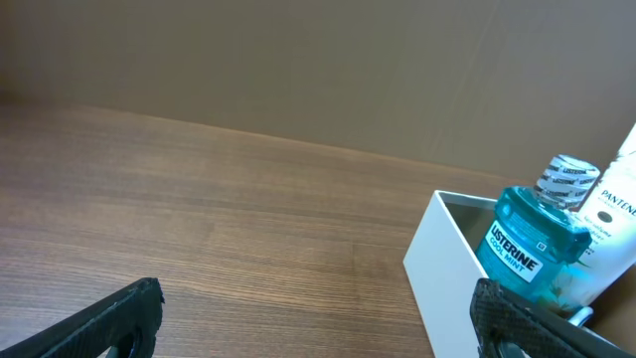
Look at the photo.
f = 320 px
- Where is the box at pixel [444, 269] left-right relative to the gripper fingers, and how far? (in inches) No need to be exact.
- Right 4 in
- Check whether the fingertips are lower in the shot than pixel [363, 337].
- No
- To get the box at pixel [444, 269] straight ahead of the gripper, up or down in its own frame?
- Down
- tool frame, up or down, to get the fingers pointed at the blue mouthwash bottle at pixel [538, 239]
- Down
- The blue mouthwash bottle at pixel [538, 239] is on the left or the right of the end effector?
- Right
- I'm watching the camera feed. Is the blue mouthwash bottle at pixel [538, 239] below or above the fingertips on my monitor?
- Above
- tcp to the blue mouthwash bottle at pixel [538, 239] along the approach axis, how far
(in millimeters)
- 140 mm
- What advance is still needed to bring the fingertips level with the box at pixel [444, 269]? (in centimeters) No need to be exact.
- 15 cm
